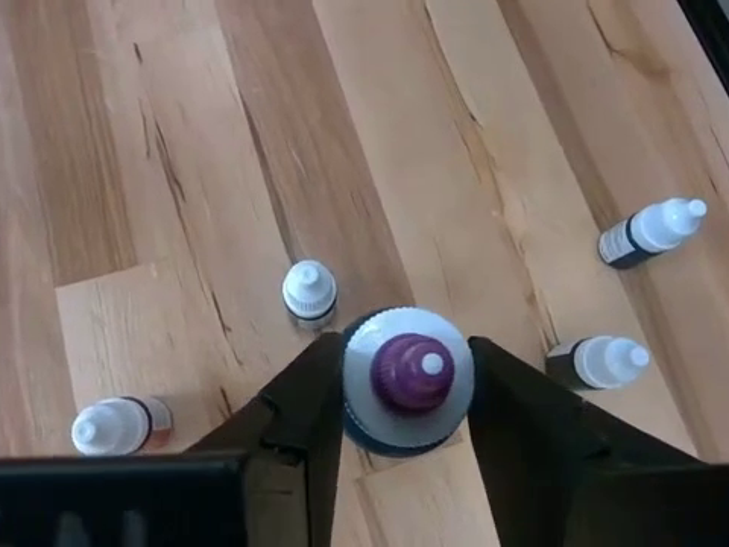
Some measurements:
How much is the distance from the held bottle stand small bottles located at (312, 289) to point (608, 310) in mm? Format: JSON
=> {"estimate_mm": 127}
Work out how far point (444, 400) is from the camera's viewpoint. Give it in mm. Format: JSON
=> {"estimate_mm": 88}
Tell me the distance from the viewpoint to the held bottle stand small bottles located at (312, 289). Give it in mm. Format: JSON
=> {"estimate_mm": 155}
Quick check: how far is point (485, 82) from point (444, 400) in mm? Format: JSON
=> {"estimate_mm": 183}
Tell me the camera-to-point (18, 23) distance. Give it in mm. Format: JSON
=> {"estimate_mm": 217}
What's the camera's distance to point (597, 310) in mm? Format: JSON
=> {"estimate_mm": 201}
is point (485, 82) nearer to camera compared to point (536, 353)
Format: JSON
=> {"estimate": false}
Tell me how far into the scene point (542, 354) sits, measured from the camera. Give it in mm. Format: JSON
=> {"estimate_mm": 195}
